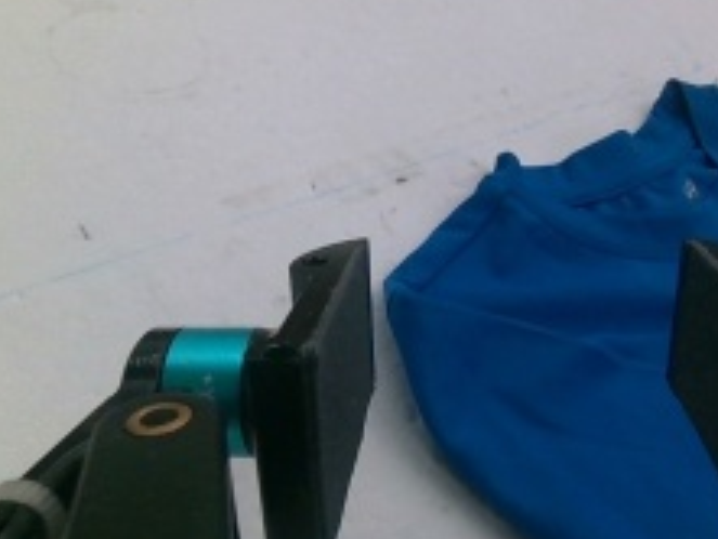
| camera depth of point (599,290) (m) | 0.21 |
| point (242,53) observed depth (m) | 0.26 |
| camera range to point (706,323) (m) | 0.09 |
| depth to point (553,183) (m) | 0.25 |
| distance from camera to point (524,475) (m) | 0.16 |
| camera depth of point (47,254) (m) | 0.18 |
